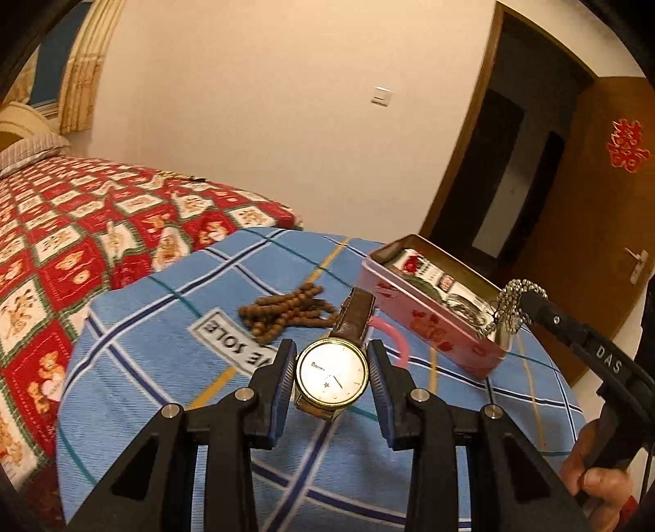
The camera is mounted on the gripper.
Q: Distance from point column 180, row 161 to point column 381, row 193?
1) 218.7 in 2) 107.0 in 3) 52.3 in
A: 3
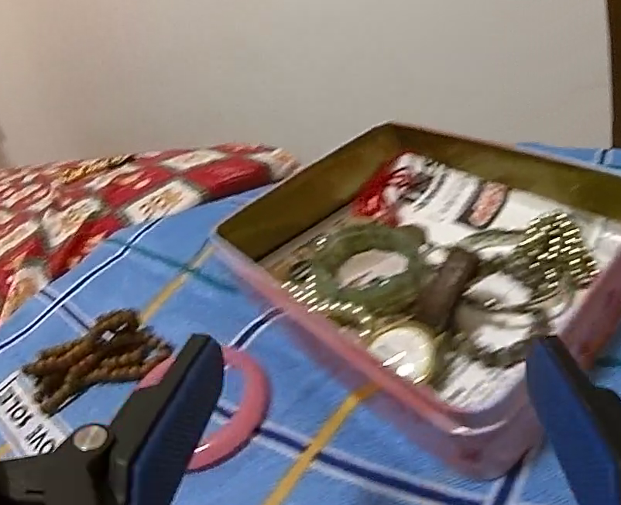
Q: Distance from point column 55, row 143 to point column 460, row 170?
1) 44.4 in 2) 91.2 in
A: 2
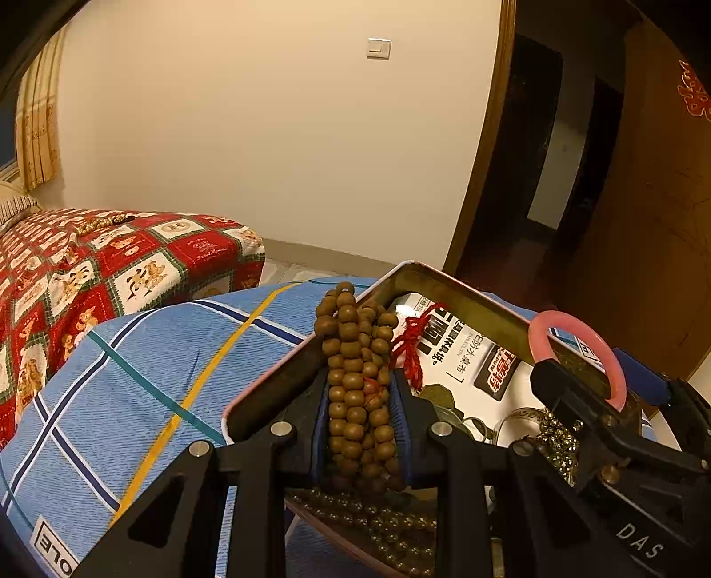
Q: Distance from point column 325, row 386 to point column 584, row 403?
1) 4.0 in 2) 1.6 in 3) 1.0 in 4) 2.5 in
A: 1
